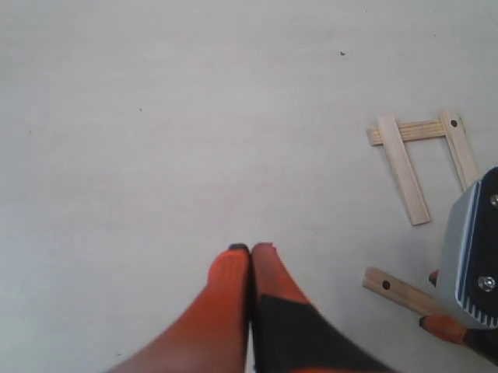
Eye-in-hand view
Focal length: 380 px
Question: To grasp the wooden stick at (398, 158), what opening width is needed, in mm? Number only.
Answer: 20

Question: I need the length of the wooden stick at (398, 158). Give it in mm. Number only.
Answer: 114

